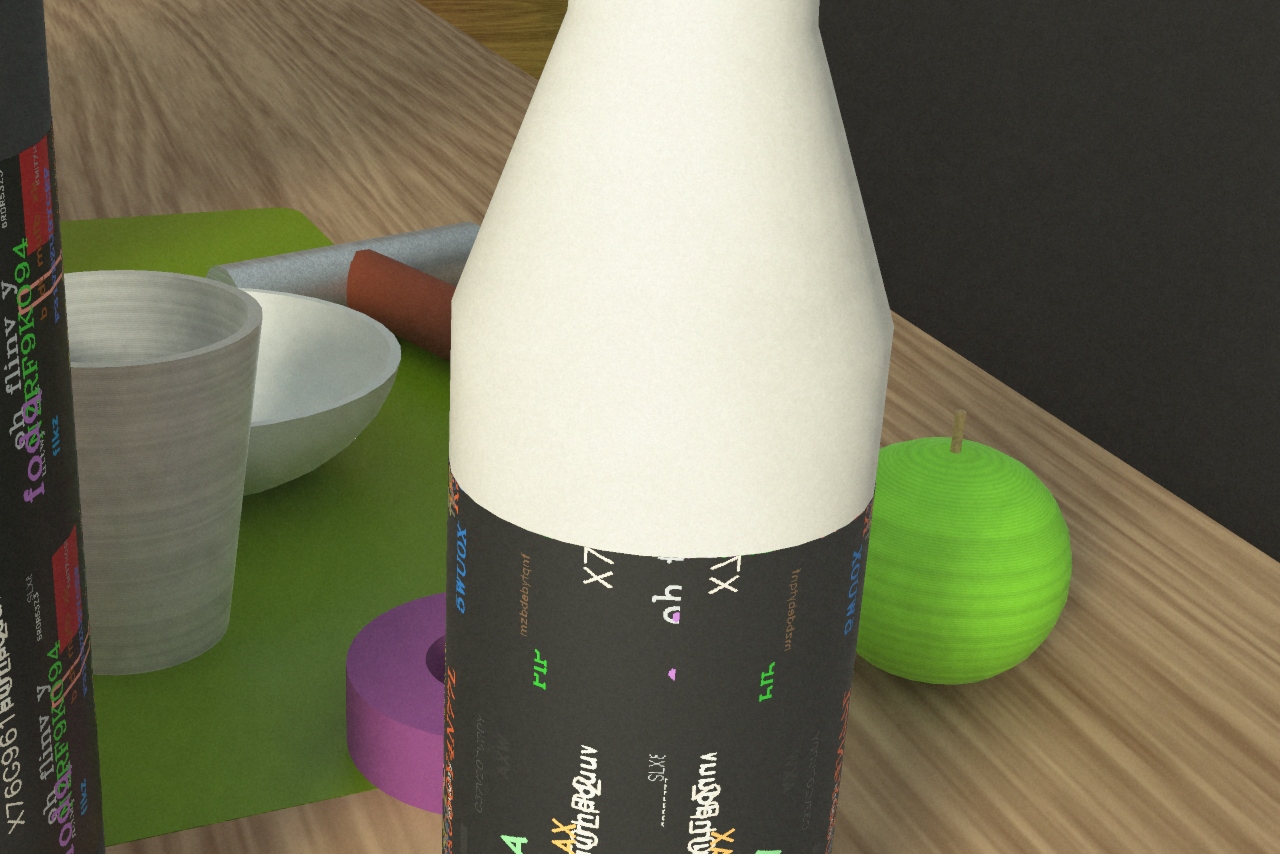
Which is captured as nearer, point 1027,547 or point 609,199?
point 609,199

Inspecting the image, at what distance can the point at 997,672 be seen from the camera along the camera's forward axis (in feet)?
1.324

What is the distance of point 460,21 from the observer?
3.447m

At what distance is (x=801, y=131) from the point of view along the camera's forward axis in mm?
211

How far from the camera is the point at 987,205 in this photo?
0.932 metres

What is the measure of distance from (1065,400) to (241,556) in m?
0.535

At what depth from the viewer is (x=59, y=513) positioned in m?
0.246

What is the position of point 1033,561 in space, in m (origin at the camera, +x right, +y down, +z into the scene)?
(0.089, 0.030, 0.390)

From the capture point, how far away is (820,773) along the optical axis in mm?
242

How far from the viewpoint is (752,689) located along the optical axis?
8.89 inches

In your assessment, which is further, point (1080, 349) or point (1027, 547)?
point (1080, 349)

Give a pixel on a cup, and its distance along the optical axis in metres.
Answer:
[160,457], 0.375 metres

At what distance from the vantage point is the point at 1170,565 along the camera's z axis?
48.5 centimetres

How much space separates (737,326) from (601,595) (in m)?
0.039

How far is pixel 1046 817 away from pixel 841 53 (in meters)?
0.770

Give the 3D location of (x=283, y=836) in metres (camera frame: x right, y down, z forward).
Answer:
(-0.072, 0.082, 0.347)

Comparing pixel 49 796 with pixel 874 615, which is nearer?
pixel 49 796

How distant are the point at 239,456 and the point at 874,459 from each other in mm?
207
